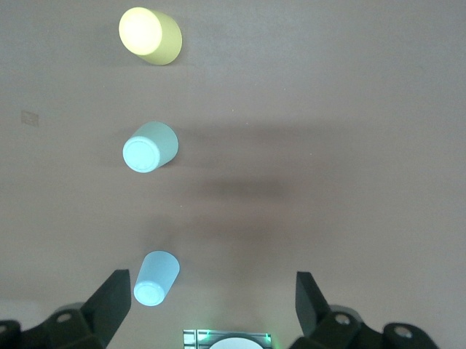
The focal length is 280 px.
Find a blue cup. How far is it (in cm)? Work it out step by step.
Location: (157, 278)
Endpoints: (147, 305), (166, 252)
Apparent size = sqrt((166 - 147)^2 + (305 - 252)^2) = 56 px
Actual size: about 10.2 cm
Distance = focal length * actual size / apparent size = 280 * 10.2 / 56 = 51.0 cm
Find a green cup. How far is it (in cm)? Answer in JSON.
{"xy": [149, 145], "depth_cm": 40.8}
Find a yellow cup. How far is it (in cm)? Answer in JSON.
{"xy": [149, 35], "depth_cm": 36.2}
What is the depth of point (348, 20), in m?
0.422
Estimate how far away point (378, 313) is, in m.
0.606
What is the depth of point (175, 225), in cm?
54.7
